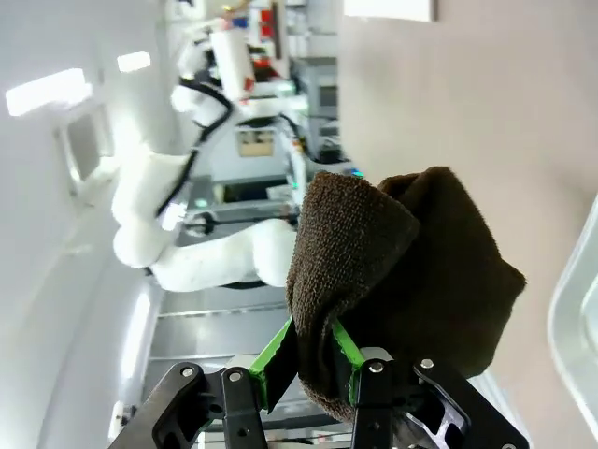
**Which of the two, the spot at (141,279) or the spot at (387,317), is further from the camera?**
the spot at (141,279)

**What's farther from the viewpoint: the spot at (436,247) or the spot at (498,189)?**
the spot at (498,189)

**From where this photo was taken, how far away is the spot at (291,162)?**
8.9 feet

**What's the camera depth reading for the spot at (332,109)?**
7.1 feet

